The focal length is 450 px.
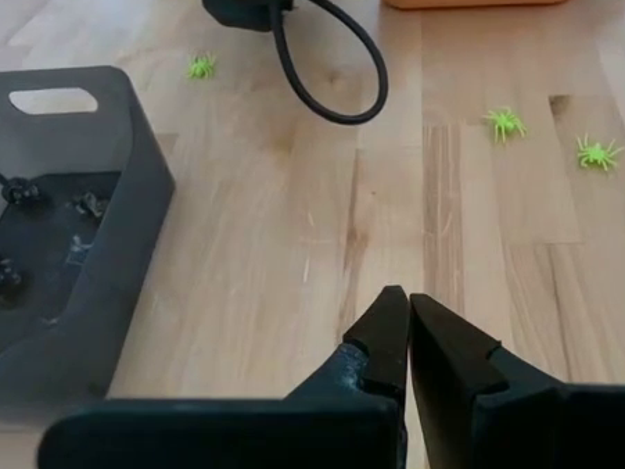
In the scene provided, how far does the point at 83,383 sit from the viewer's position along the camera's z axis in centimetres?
23.2

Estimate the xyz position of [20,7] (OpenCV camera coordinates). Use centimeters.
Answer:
(-31.7, -24.8, 52.2)

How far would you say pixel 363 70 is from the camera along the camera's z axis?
0.37 meters

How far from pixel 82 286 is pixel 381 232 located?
0.536 ft

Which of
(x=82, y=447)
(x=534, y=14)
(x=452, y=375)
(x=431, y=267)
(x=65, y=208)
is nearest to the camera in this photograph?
(x=82, y=447)

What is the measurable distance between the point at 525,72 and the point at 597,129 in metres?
0.08

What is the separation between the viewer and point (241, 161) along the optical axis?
333mm

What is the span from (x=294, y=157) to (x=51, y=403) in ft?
0.66

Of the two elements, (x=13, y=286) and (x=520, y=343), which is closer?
(x=520, y=343)

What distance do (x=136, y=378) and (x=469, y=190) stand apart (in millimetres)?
226

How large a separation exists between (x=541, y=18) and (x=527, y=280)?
0.876 ft

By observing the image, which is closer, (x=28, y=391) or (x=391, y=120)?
(x=28, y=391)

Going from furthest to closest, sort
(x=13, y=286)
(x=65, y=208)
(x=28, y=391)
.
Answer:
(x=65, y=208) > (x=13, y=286) > (x=28, y=391)

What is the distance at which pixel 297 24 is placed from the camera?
0.42 meters

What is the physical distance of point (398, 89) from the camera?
1.149 feet

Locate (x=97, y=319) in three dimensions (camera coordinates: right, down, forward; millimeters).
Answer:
(-108, 43, 238)

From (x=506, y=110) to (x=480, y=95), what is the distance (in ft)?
0.08

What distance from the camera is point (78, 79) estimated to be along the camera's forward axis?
28.5 cm

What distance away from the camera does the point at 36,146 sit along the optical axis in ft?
1.09

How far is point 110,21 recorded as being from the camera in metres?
0.48

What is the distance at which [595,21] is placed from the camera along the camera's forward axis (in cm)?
36.3

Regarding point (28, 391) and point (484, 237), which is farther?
point (484, 237)

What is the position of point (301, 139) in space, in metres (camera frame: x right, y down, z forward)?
(-0.007, -0.070, 0.336)
